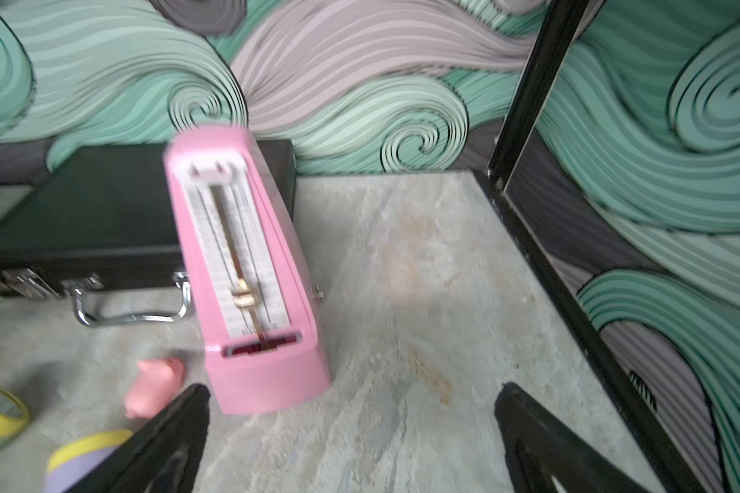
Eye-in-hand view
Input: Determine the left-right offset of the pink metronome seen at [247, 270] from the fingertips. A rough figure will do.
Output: 6 cm left
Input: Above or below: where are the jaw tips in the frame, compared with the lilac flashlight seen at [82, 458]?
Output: above
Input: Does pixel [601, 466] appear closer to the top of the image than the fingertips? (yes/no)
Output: no
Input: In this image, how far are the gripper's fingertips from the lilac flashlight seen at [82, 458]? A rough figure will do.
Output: 21 cm
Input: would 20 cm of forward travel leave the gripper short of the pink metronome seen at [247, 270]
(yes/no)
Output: no
